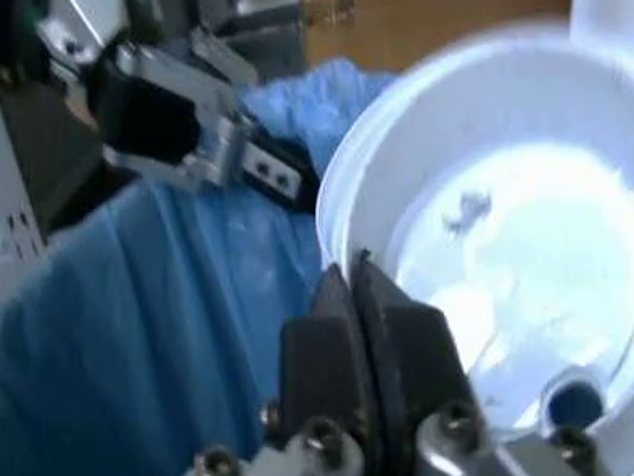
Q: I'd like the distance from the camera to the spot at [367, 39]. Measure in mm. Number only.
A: 674
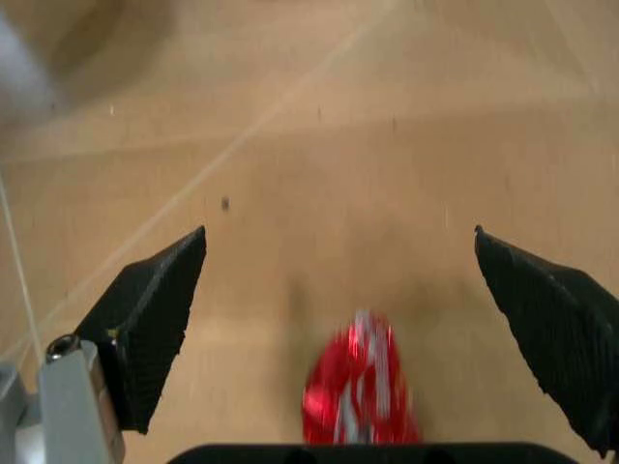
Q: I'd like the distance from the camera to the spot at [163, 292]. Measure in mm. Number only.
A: 88
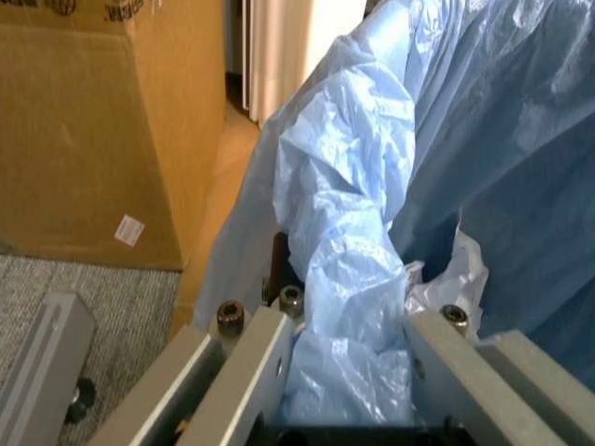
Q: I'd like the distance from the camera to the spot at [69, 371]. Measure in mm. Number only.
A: 342
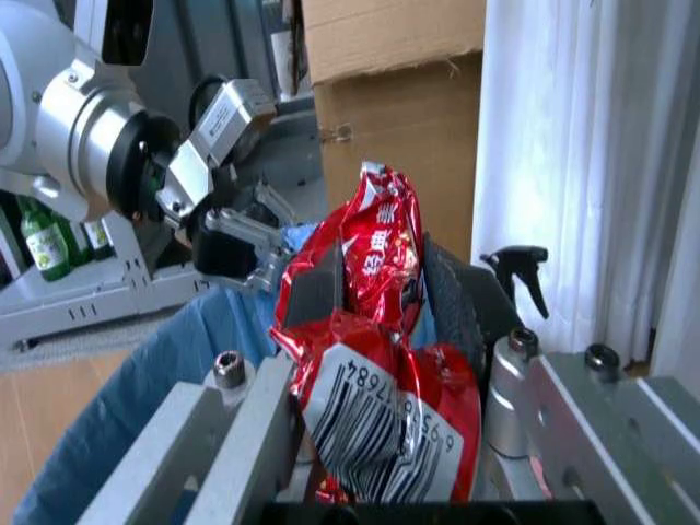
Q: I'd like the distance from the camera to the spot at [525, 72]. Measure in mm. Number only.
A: 483
